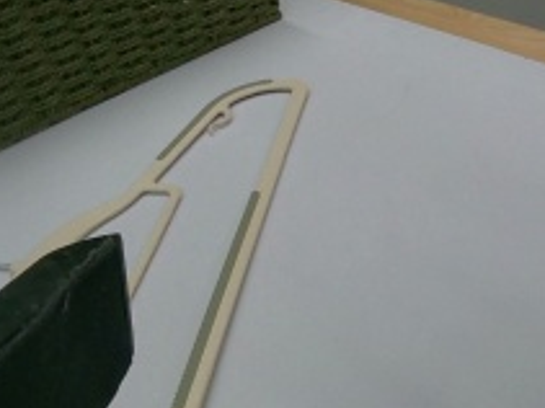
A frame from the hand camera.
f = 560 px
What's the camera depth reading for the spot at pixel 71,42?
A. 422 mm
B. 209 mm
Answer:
A.
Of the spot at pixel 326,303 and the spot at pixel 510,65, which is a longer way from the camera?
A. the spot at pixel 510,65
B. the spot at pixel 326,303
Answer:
A.
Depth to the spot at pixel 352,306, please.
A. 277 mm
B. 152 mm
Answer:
A.
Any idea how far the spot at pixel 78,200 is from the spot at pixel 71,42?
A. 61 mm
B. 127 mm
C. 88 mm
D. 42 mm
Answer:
B.
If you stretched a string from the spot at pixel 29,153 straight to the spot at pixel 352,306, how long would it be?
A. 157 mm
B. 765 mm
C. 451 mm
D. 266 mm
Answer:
D.
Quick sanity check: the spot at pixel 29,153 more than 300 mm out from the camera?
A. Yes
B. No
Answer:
A.
